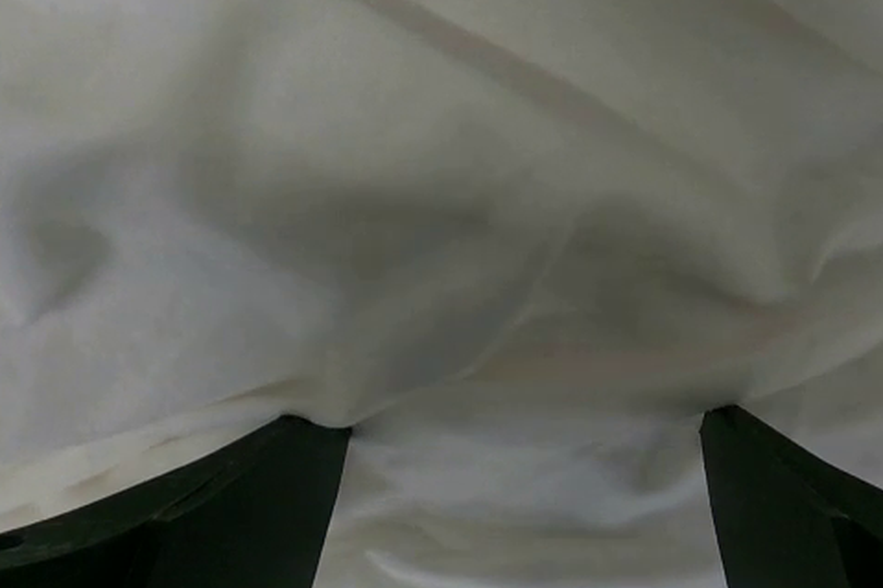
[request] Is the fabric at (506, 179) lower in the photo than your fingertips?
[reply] No
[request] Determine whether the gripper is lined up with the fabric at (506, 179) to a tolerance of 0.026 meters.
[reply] No
